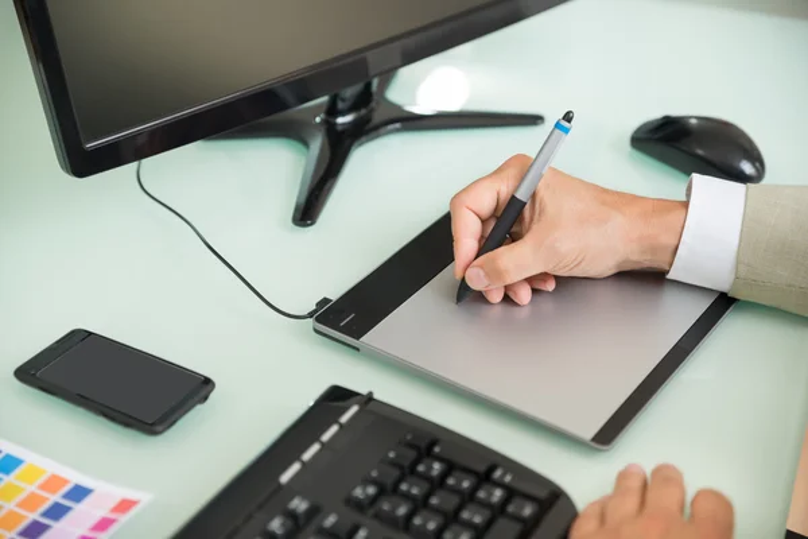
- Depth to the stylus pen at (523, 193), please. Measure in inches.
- It's roughly 36.7 in from the lens.
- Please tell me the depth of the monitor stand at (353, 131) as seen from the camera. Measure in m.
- 1.125 m from the camera.
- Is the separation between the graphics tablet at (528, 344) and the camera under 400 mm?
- No.
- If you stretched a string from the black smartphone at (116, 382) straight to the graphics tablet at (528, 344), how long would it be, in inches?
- My estimate is 10.4 in.
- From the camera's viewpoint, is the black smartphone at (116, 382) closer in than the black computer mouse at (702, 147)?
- Yes.
